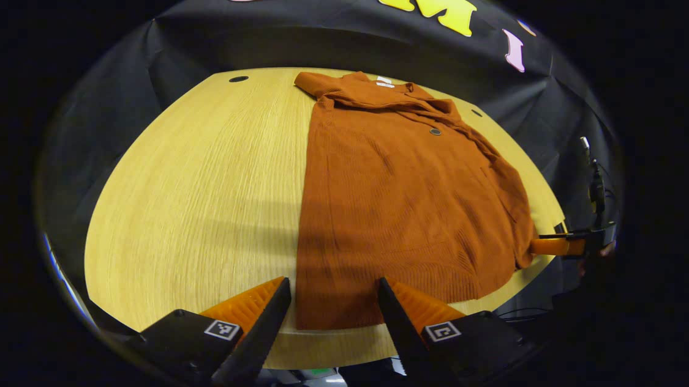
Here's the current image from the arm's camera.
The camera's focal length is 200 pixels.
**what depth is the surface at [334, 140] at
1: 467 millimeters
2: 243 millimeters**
2

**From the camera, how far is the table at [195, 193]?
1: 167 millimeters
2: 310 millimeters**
1

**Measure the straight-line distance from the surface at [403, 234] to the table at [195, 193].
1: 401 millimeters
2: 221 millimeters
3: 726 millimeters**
2

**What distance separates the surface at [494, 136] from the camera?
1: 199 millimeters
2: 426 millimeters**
2

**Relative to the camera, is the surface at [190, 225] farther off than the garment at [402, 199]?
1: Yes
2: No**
2

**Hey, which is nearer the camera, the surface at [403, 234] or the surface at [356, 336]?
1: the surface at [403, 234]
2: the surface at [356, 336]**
2

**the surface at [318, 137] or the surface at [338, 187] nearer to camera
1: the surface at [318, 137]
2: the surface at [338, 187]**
2

